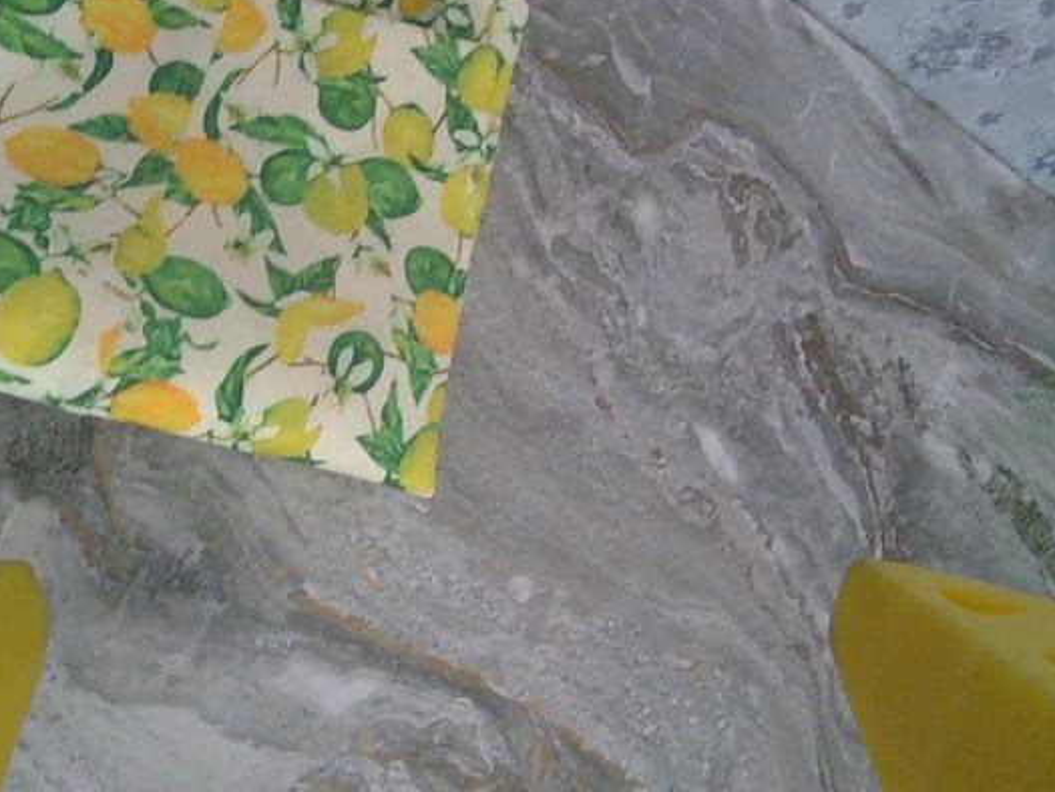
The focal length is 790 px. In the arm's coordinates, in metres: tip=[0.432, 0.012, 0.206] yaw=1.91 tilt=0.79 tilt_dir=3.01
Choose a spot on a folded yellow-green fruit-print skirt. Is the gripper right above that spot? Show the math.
Folded yellow-green fruit-print skirt: pixel (135, 129)
Where the gripper would land: (202, 537)
Error right in the image ≈ -0.035 m
Error up in the image ≈ 0.118 m
Image right, in the arm's axes = (cos(yaw), sin(yaw)) = (cos(1.91), sin(1.91)) = (-0.333, 0.943)
Image up, in the arm's axes = (-sin(yaw), cos(yaw)) = (-0.943, -0.333)
Move = error right · image right + error up · image up = -0.035 · (-0.333, 0.943) + 0.118 · (-0.943, -0.333) = (-0.100, -0.072) m
Goal = tip + move = (0.432, 0.012) + (-0.100, -0.072) = (0.332, -0.060) m
Distance to move = √((-0.100)² + (-0.072)²) = 0.123 m
Lined up (within 0.02 m)? 0.123 ≥ 0.02, so no
